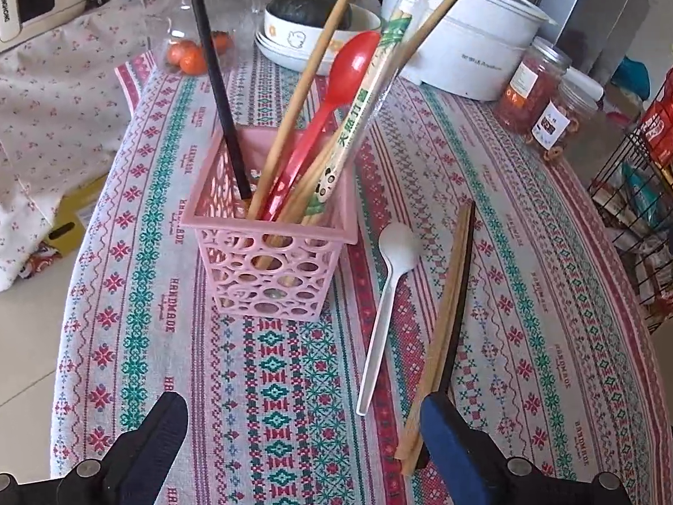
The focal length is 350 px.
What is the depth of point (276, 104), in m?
0.338
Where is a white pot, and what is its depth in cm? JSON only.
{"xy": [471, 55], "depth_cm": 32.0}
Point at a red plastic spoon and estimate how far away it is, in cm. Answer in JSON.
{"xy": [352, 61], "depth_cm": 14.9}
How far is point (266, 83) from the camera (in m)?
0.359
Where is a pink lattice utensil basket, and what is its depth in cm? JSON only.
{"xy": [292, 290], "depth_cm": 20.0}
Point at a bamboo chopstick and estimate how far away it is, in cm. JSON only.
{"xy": [462, 250], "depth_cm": 27.5}
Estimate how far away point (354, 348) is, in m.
0.233
